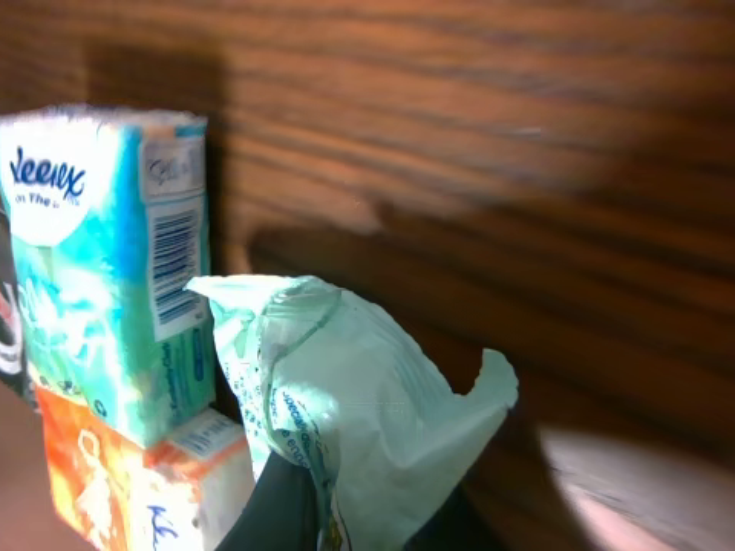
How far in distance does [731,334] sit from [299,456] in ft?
0.213

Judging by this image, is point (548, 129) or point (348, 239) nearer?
point (548, 129)

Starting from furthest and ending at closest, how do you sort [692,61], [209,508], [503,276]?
[209,508]
[503,276]
[692,61]

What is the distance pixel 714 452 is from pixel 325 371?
0.202 feet

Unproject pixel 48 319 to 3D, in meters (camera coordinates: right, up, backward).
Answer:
(-0.075, -0.010, -0.111)

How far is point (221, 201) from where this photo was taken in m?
0.119

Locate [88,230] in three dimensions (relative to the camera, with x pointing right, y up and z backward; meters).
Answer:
(-0.058, 0.009, -0.100)

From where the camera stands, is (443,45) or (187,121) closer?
(443,45)

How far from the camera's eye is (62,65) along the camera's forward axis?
0.451 ft

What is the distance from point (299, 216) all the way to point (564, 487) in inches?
2.93

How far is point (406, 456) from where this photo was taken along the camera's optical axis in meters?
0.074

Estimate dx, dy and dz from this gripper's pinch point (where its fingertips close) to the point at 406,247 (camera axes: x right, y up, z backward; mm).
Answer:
(13, 40, -2)

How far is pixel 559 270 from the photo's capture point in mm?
84

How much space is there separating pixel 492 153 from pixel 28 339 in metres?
0.120

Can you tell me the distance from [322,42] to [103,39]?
71 mm

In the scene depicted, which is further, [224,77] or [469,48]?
[224,77]

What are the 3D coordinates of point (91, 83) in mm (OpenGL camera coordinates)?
(-77, 53, -133)

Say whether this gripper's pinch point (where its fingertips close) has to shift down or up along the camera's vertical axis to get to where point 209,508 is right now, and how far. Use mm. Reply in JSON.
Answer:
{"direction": "down", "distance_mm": 18}

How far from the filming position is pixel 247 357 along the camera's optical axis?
0.295 ft

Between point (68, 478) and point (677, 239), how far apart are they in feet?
0.535

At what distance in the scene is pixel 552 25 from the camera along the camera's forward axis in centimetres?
7.5

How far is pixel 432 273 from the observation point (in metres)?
0.095

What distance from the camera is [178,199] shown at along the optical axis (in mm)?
109

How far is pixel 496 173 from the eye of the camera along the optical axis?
0.085m

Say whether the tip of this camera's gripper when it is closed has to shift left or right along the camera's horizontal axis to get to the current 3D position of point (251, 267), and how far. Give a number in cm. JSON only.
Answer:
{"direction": "left", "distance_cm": 2.3}

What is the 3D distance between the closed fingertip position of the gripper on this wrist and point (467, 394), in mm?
28

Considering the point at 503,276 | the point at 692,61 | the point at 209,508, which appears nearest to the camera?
the point at 692,61
